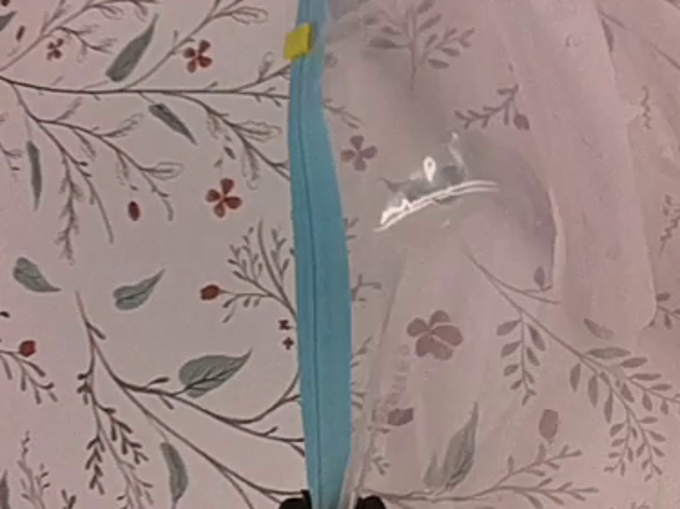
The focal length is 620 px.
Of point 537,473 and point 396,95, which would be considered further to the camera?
point 396,95

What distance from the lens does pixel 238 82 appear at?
0.234 m

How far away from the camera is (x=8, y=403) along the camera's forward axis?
0.256 meters

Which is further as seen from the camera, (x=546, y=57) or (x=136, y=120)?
(x=136, y=120)

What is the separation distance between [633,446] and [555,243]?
72 millimetres

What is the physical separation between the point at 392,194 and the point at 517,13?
0.261ft

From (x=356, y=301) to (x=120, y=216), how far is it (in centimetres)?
10.6

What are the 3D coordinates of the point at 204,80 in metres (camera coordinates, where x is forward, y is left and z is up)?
(0.239, 0.055, 0.070)

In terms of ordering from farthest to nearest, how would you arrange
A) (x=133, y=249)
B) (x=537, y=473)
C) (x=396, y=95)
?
(x=133, y=249) → (x=396, y=95) → (x=537, y=473)

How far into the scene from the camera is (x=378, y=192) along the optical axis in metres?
0.212

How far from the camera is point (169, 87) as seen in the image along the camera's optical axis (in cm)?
24.4

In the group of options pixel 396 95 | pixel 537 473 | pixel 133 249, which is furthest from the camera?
pixel 133 249

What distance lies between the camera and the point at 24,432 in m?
0.251

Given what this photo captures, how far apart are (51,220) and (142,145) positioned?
2.26 inches

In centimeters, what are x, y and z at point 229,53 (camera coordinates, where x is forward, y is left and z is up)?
(23.6, 4.4, 8.0)

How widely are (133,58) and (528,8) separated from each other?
0.547ft

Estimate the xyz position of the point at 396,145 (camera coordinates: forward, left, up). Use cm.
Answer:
(21.2, -2.0, 3.8)

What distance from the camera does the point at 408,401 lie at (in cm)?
20.2

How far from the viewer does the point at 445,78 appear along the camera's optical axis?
0.209 metres

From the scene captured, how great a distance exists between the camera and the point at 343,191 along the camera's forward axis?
216 millimetres

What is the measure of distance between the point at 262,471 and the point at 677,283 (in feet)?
0.513

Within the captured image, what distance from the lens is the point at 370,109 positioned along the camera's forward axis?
0.707 feet

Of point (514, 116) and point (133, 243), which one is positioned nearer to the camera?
point (514, 116)
